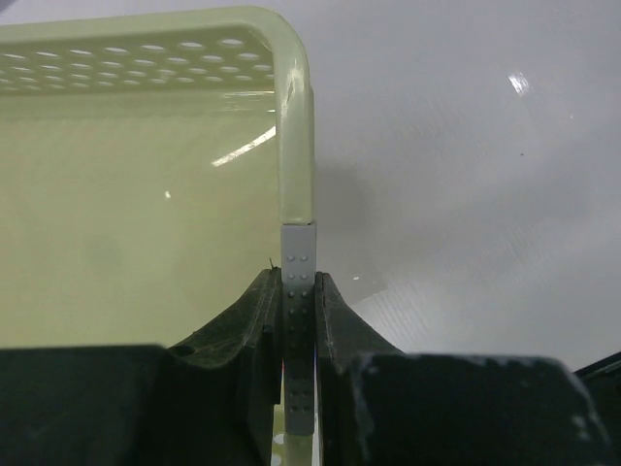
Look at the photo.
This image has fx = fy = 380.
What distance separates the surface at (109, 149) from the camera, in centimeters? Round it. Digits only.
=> 22
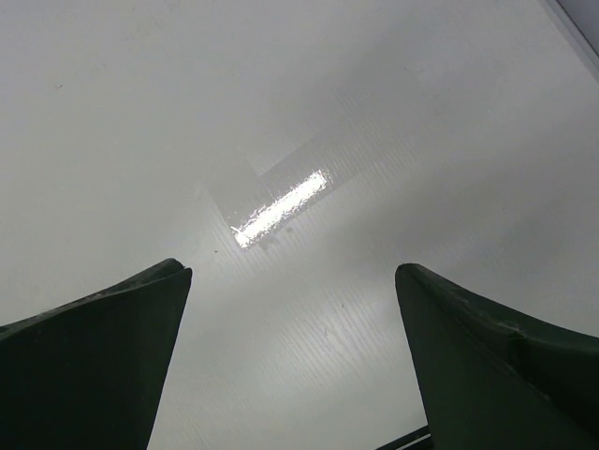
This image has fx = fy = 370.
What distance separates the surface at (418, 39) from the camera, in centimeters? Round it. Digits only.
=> 29
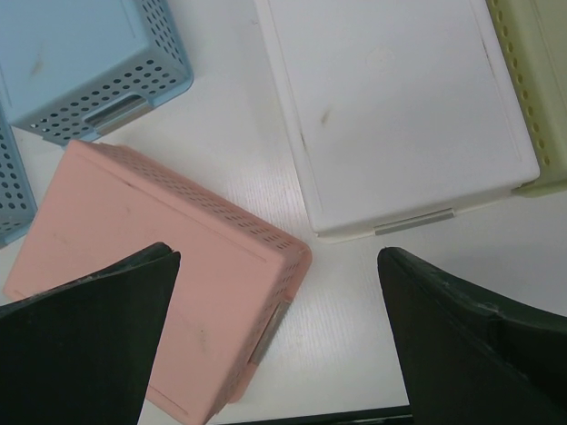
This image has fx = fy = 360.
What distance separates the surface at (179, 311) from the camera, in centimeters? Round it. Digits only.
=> 34
